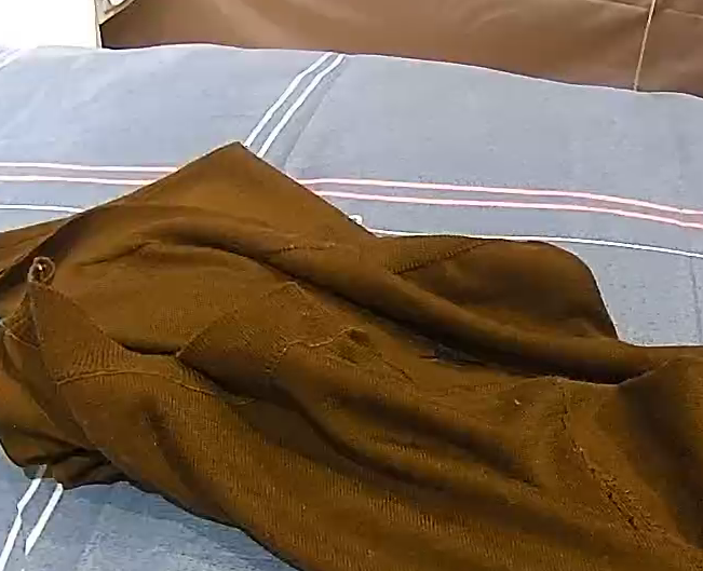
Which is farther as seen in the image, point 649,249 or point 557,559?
point 649,249

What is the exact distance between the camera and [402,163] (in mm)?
420

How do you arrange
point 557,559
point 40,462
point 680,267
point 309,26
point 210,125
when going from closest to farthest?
point 557,559, point 40,462, point 680,267, point 210,125, point 309,26

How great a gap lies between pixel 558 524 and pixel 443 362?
0.080m

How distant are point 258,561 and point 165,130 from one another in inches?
11.98

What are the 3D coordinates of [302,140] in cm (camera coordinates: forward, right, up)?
(44.6, -2.9, 8.1)

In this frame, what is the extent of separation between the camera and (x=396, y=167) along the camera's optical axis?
1.363ft

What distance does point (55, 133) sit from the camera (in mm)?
485

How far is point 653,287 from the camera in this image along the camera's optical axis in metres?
0.328

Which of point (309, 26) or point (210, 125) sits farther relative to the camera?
point (309, 26)

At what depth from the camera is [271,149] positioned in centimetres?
44.1

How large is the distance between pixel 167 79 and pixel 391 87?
15.5 cm

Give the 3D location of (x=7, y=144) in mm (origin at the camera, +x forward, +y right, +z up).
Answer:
(482, -225, 97)

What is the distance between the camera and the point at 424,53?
1.149 m

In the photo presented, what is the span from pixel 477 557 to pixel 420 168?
244 mm

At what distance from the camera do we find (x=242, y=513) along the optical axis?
23.4 centimetres

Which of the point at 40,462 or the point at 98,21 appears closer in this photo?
the point at 40,462

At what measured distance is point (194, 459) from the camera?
0.241 m

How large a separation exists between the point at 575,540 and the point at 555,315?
0.101m

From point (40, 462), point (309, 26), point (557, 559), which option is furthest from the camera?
point (309, 26)

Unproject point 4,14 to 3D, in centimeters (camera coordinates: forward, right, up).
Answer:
(101.8, -50.2, 39.1)

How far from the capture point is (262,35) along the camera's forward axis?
122.6cm

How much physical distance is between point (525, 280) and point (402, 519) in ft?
0.353
